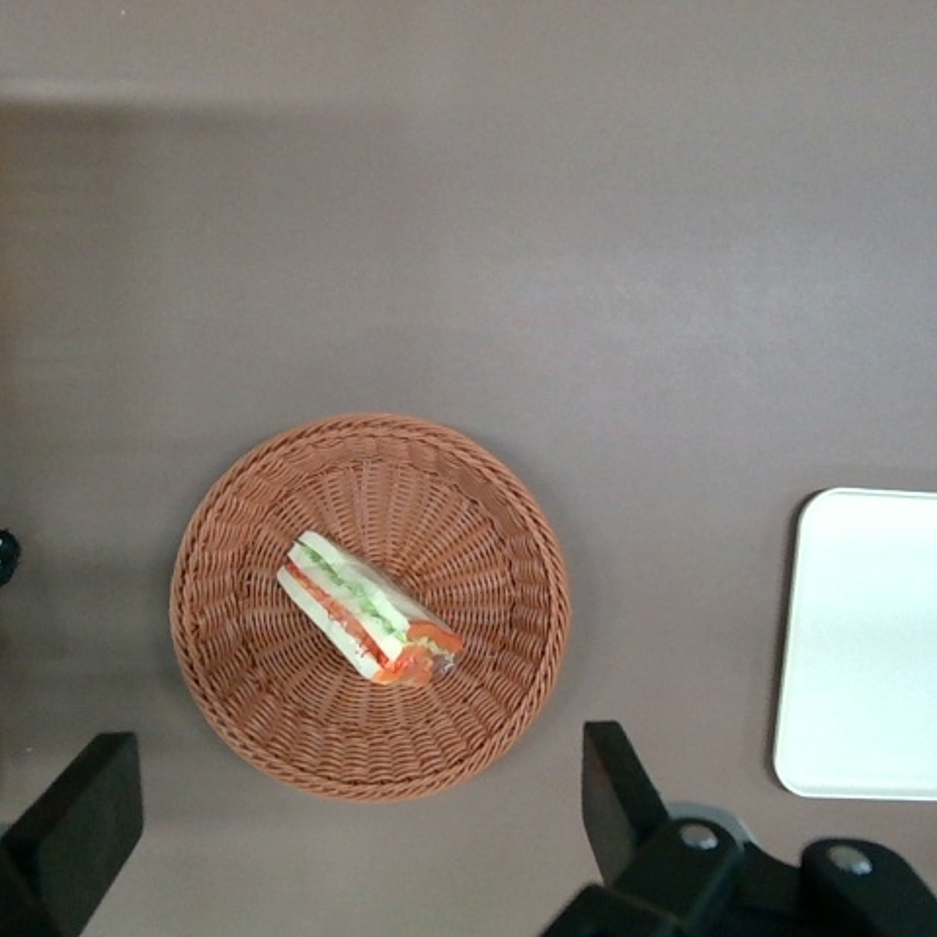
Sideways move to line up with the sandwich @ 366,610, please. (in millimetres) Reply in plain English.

54mm left to line up with the sandwich @ 366,610.

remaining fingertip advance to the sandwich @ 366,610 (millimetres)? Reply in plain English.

Estimated 335mm.

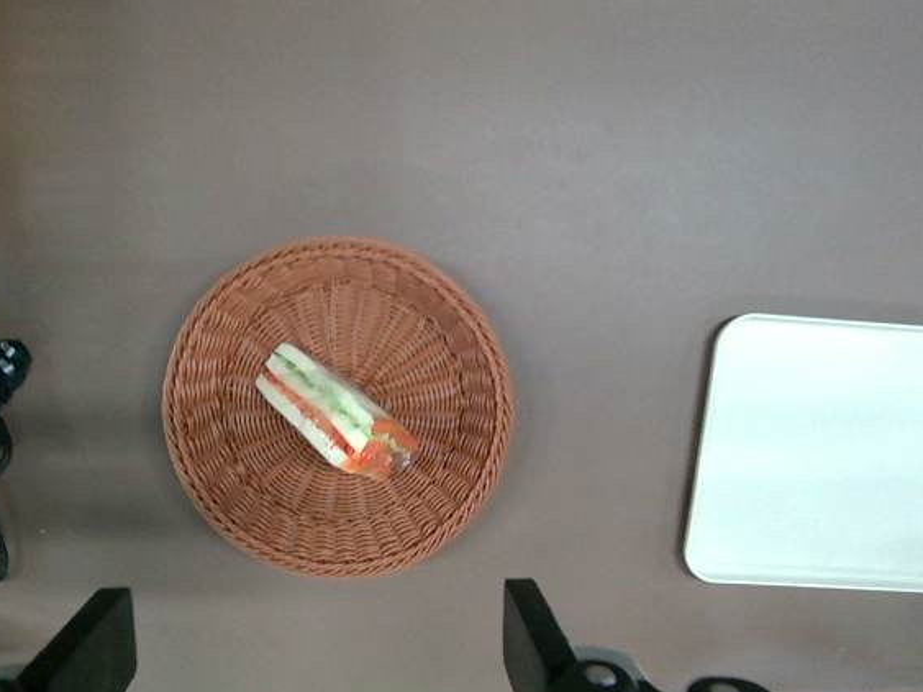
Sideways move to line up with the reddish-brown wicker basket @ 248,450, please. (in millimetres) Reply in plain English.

131mm left to line up with the reddish-brown wicker basket @ 248,450.

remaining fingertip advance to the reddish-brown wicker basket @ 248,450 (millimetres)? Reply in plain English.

Estimated 408mm.

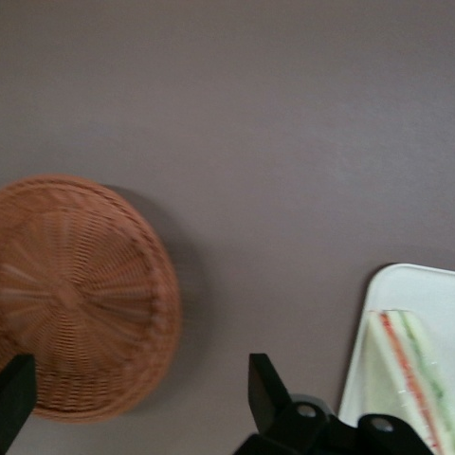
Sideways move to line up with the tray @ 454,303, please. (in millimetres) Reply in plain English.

299mm right to line up with the tray @ 454,303.

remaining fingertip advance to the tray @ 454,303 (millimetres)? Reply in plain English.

Estimated 210mm.

